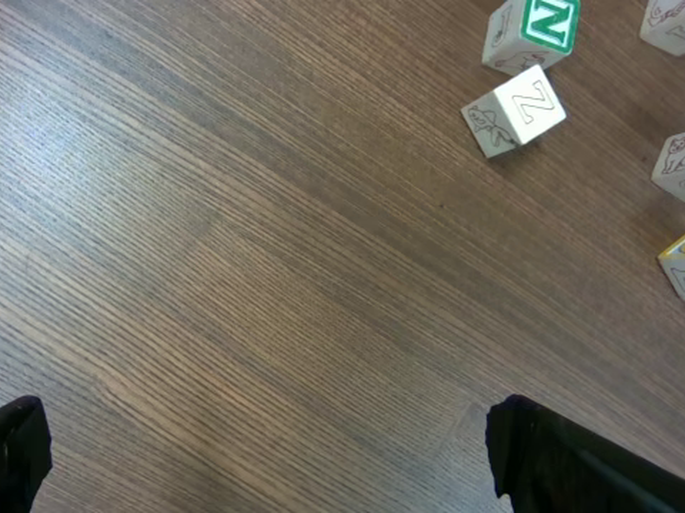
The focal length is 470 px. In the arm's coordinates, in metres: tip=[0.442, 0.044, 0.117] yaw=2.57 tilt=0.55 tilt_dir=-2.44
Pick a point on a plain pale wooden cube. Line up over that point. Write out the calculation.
Plain pale wooden cube: at (518, 111)
Where the gripper would land: (227, 344)
Error right in the image ≈ 0.138 m
Error up in the image ≈ 0.113 m
Image right, in the arm's axes = (cos(yaw), sin(yaw)) = (cos(2.57), sin(2.57)) = (-0.841, 0.541)
Image up, in the arm's axes = (-sin(yaw), cos(yaw)) = (-0.541, -0.841)
Move = error right × image right + error up × image up = 0.138 × (-0.841, 0.541) + 0.113 × (-0.541, -0.841) = (-0.177, -0.020) m
Target = tip + move = (0.442, 0.044) + (-0.177, -0.020) = (0.265, 0.024) m
Length of the move = √((-0.177)² + (-0.020)²) = 0.178 m
Lined up before the move (within 0.02 m)? 0.178 ≥ 0.02, so no
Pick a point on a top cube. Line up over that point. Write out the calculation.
Top cube: at (534, 23)
Where the gripper would land: (227, 344)
Error right in the image ≈ 0.146 m
Error up in the image ≈ 0.158 m
Image right, in the arm's axes = (cos(yaw), sin(yaw)) = (cos(2.57), sin(2.57)) = (-0.841, 0.541)
Image up, in the arm's axes = (-sin(yaw), cos(yaw)) = (-0.541, -0.841)
Move = error right × image right + error up × image up = 0.146 × (-0.841, 0.541) + 0.158 × (-0.541, -0.841) = (-0.208, -0.054) m
Target = tip + move = (0.442, 0.044) + (-0.208, -0.054) = (0.234, -0.010) m
Length of the move = √((-0.208)² + (-0.054)²) = 0.215 m
Lined up before the move (within 0.02 m)? 0.215 ≥ 0.02, so no
